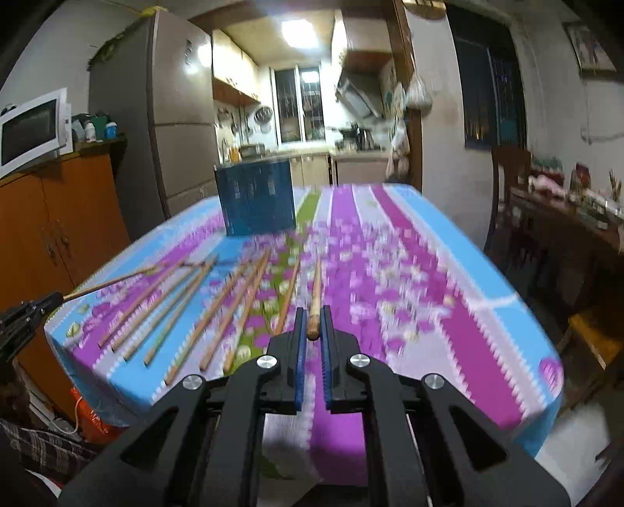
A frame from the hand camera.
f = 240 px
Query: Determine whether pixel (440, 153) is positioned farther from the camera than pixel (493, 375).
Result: Yes
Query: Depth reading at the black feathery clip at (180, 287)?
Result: The camera can't see the black feathery clip from here.
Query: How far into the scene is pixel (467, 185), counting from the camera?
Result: It's 143 centimetres away.
